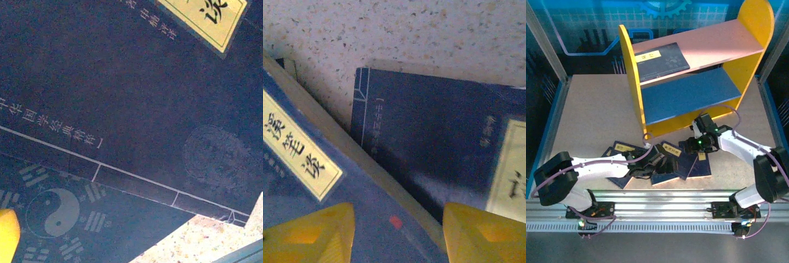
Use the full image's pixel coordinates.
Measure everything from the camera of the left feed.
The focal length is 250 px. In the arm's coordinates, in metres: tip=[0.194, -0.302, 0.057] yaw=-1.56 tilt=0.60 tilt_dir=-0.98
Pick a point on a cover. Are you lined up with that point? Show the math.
Cover: pixel (124, 89)
Spot straight below the gripper: (105, 193)
Offset right in the picture ≈ 0.007 m
Offset up in the picture ≈ 0.051 m
Picture right, in the arm's axes = (cos(yaw), sin(yaw)) = (cos(-1.56), sin(-1.56)) = (0.011, -1.000)
Picture up, in the arm's axes = (-sin(yaw), cos(yaw)) = (1.000, 0.011)
Move = offset right · picture right + offset up · picture up = 0.007 · (0.011, -1.000) + 0.051 · (1.000, 0.011) = (0.051, -0.006) m
Target = tip + move = (0.194, -0.302) + (0.051, -0.006) = (0.245, -0.308) m
Distance to move = √(0.051² + (-0.006)²) = 0.051 m
Lined up (within 0.02 m)? 0.051 ≥ 0.02, so no
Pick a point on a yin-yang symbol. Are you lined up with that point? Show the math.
Yin-yang symbol: pixel (57, 216)
Spot straight below the gripper: (105, 193)
Offset right in the picture ≈ -0.024 m
Offset up in the picture ≈ -0.007 m
Picture right, in the arm's axes = (cos(yaw), sin(yaw)) = (cos(-1.56), sin(-1.56)) = (0.011, -1.000)
Picture up, in the arm's axes = (-sin(yaw), cos(yaw)) = (1.000, 0.011)
Move = offset right · picture right + offset up · picture up = -0.024 · (0.011, -1.000) + (-0.007) · (1.000, 0.011) = (-0.007, 0.024) m
Target = tip + move = (0.194, -0.302) + (-0.007, 0.024) = (0.187, -0.278) m
Distance to move = √((-0.007)² + 0.024²) = 0.025 m
Lined up (within 0.02 m)? 0.025 ≥ 0.02, so no
